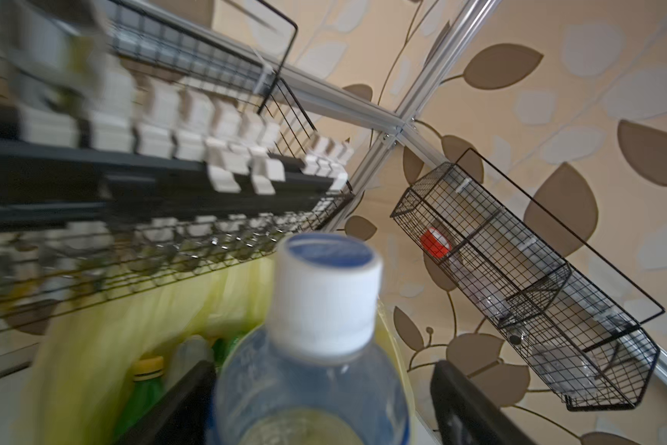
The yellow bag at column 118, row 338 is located 23.8 cm from the end effector's fingertips.
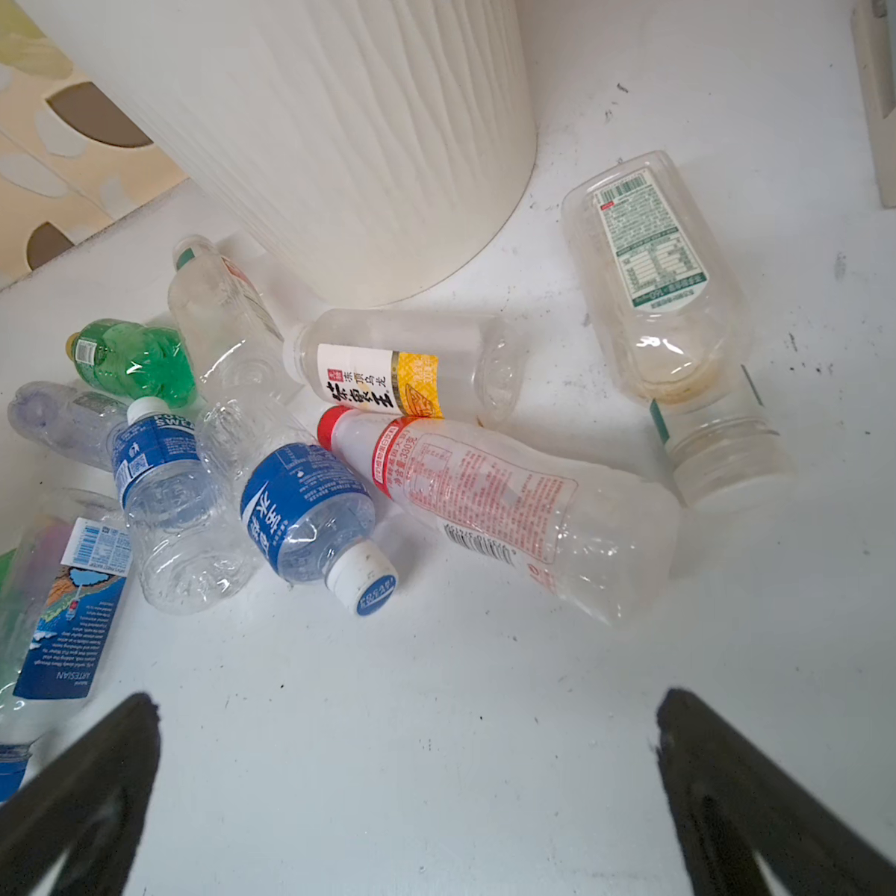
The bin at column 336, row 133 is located 25.0 cm from the end effector's fingertips.
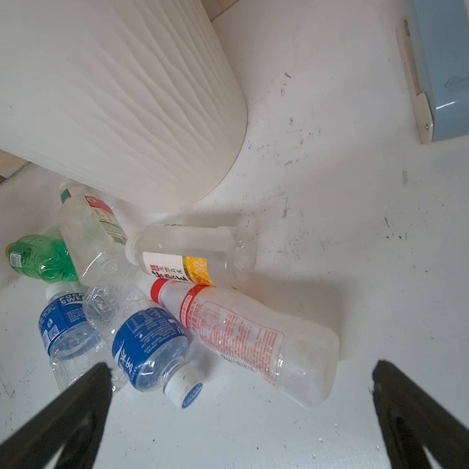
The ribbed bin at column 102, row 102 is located 19.7 cm from the end effector's fingertips.
